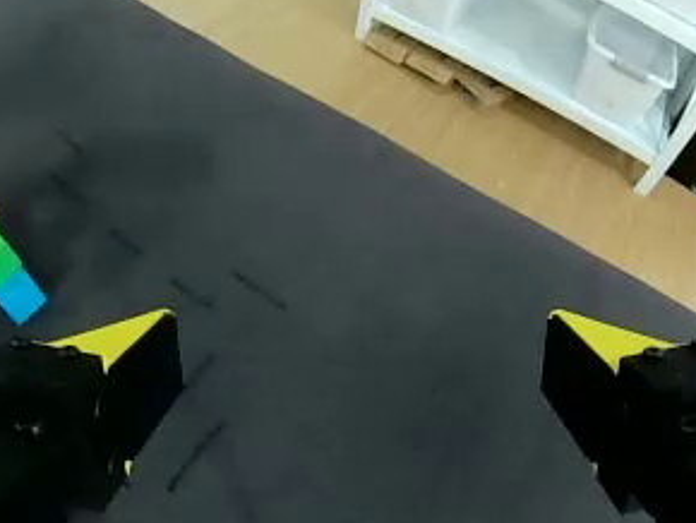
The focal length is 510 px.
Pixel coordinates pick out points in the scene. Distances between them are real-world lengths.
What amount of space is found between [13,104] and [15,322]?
0.234 meters

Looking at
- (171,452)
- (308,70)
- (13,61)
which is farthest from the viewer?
(308,70)

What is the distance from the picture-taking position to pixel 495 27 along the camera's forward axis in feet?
5.046

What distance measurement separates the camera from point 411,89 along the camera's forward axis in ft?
5.174

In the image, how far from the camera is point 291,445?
0.302 m

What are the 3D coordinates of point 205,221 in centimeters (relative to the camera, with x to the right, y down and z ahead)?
(-10.8, -2.7, 37.4)

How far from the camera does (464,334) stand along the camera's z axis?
354mm

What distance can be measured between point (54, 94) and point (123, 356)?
1.455 feet

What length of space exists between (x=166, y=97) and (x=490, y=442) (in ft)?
1.295

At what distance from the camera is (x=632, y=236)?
4.455 ft

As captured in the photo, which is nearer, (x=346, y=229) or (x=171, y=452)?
(x=171, y=452)

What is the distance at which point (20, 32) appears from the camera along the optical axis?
455 millimetres

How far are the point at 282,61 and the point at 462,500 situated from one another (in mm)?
1549

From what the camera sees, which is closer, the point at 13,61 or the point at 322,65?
the point at 13,61

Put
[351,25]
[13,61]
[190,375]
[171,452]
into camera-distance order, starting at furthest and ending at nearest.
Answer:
[351,25]
[13,61]
[190,375]
[171,452]

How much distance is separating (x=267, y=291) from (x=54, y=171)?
0.699 ft

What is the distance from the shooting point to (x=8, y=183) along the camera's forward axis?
361 mm

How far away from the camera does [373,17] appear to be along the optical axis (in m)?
1.622

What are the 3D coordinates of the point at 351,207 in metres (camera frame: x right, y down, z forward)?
(0.003, -0.042, 0.398)

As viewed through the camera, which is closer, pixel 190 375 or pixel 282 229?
pixel 190 375

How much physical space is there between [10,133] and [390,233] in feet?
1.169

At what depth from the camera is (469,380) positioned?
0.337m

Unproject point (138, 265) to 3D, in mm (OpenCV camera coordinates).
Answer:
(-151, 8, 347)
